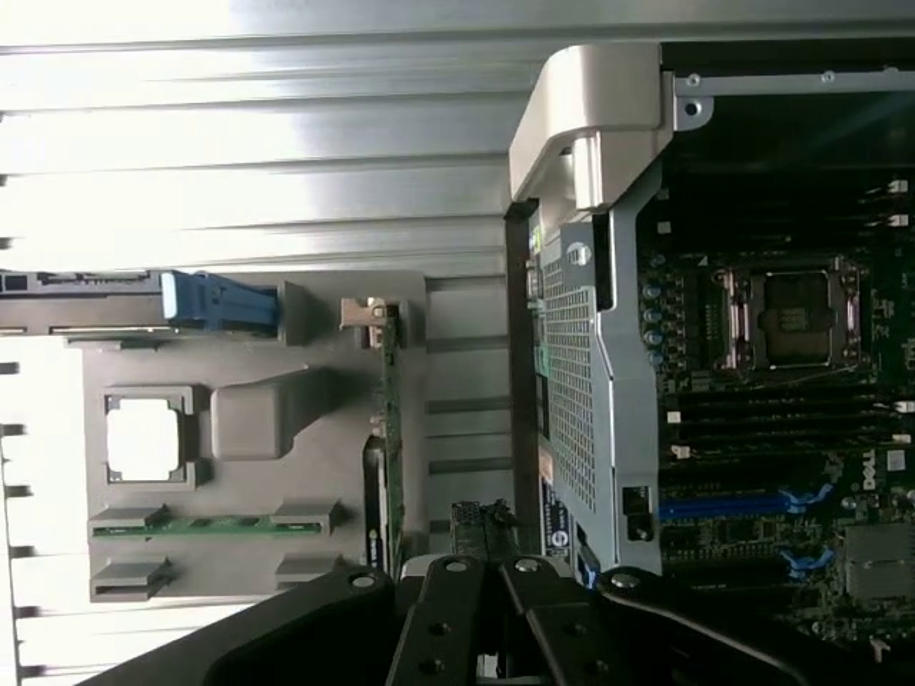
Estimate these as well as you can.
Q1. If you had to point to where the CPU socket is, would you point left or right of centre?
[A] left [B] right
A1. [B]

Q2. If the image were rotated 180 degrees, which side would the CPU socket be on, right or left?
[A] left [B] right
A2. [A]

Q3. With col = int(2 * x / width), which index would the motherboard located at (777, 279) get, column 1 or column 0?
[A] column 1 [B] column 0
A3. [A]

